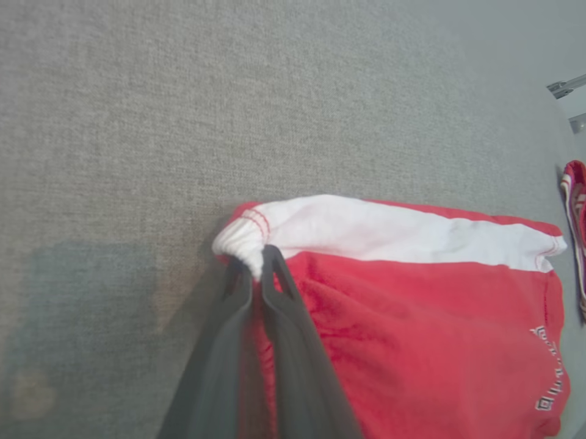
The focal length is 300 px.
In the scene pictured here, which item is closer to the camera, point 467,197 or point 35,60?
point 35,60

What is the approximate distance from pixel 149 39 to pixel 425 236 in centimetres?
16.6

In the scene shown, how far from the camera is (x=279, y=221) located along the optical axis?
0.378 ft

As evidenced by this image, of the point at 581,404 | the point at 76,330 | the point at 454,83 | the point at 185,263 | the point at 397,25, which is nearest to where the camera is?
the point at 76,330

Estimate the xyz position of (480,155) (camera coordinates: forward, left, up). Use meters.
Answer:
(0.252, -0.148, 0.051)

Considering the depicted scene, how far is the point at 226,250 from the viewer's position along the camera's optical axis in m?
0.094

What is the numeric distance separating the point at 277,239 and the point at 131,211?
2.13 inches

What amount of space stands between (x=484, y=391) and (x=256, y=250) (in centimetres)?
14.3

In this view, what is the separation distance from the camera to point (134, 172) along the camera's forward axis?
10.4 centimetres

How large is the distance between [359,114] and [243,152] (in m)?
0.082

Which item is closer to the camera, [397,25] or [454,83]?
[397,25]

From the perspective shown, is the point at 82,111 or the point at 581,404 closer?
the point at 82,111

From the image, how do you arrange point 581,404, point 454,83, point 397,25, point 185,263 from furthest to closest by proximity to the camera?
point 581,404 → point 454,83 → point 397,25 → point 185,263

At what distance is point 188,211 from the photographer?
11.3 centimetres

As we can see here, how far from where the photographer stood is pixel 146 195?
105mm

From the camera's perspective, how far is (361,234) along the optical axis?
0.146 m

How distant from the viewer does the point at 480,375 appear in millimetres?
156

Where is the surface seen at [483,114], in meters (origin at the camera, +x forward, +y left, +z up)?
(0.273, -0.164, 0.091)

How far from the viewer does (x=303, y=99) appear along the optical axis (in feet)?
0.508

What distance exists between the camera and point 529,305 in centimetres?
21.5

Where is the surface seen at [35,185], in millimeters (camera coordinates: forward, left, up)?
(87, 82, 11)

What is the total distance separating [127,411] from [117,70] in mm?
121

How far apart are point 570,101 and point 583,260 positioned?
94.2 cm
